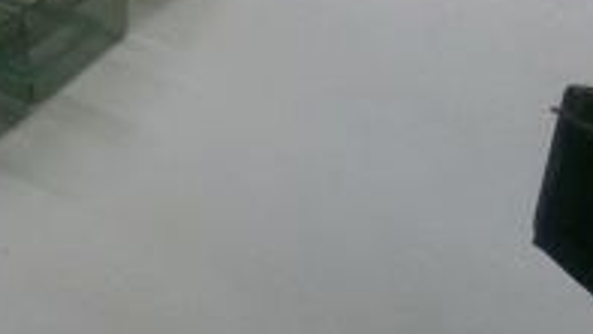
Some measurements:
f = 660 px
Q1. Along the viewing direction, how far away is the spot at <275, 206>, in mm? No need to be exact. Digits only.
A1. 208

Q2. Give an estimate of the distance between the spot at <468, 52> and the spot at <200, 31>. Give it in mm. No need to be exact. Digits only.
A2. 111

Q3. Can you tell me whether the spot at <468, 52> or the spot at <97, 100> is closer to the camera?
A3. spot at <97, 100>

